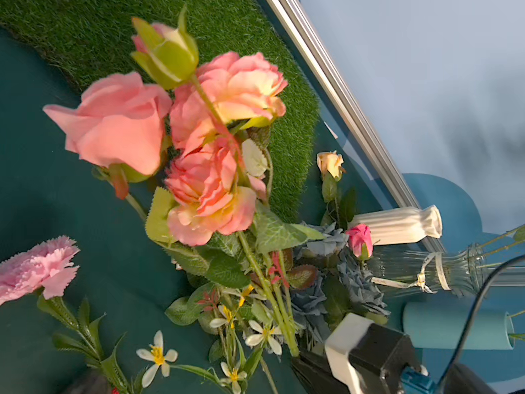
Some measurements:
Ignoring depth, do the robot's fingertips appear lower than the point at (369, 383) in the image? No.
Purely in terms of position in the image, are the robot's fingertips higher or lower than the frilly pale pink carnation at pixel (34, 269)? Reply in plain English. The robot's fingertips are lower in the image.
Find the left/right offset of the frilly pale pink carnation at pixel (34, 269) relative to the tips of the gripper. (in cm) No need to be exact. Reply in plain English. To line the gripper up with the frilly pale pink carnation at pixel (34, 269), it needs to move 18 cm left.
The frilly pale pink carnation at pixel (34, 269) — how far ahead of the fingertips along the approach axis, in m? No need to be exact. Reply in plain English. In the gripper's forward direction, the gap from the tips to the frilly pale pink carnation at pixel (34, 269) measures 0.13 m.
